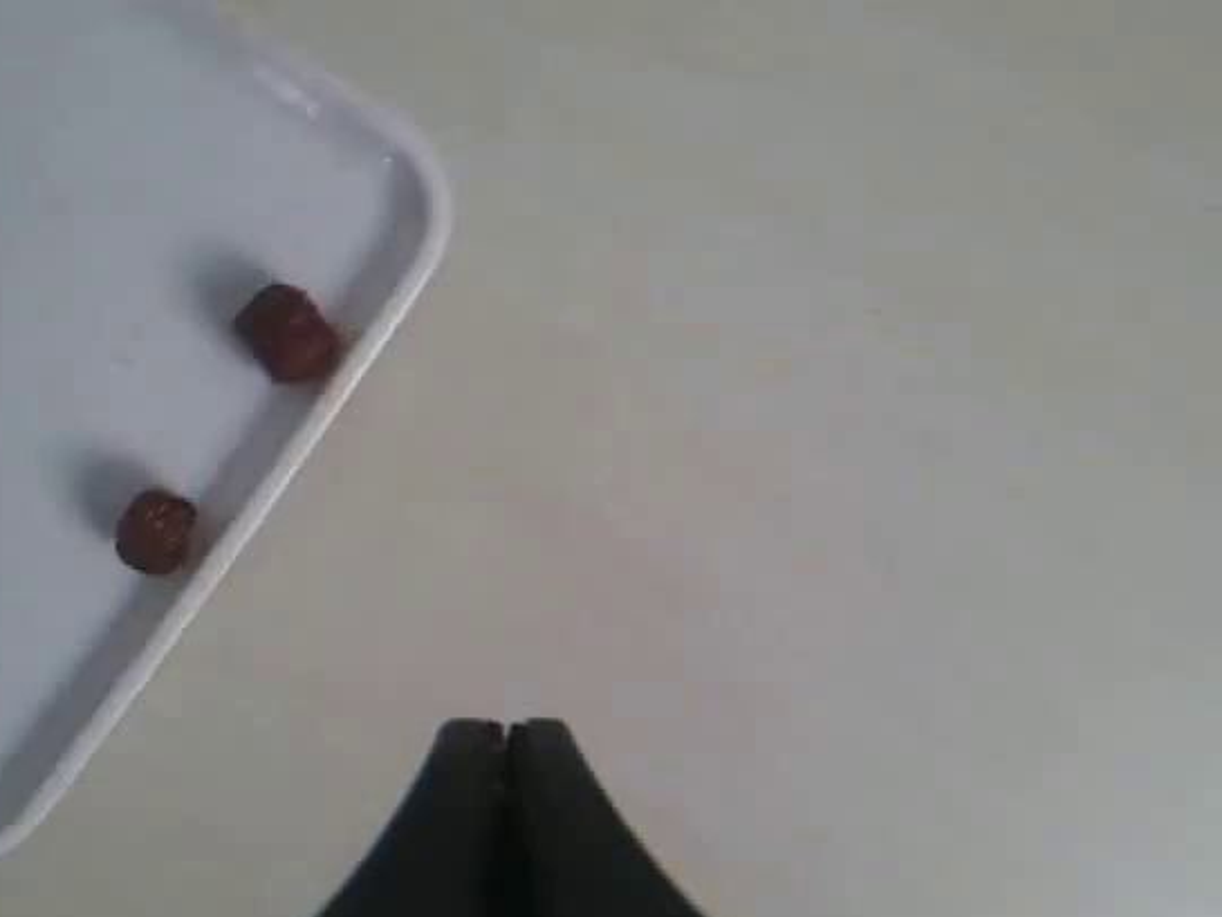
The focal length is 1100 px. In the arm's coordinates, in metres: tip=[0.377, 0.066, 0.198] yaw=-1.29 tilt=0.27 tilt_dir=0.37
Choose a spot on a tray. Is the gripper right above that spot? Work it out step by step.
Tray: pixel (43, 191)
Where the gripper would land: (503, 539)
Offset right in the image ≈ -0.138 m
Offset up in the image ≈ 0.099 m
Image right, in the arm's axes = (cos(yaw), sin(yaw)) = (cos(-1.29), sin(-1.29)) = (0.277, -0.961)
Image up, in the arm's axes = (-sin(yaw), cos(yaw)) = (0.961, 0.277)
Move = offset right × image right + offset up × image up = -0.138 × (0.277, -0.961) + 0.099 × (0.961, 0.277) = (0.057, 0.160) m
Target = tip + move = (0.377, 0.066) + (0.057, 0.160) = (0.434, 0.226) m
Length of the move = √(0.057² + 0.160²) = 0.170 m
Lined up (within 0.02 m)? 0.170 ≥ 0.02, so no
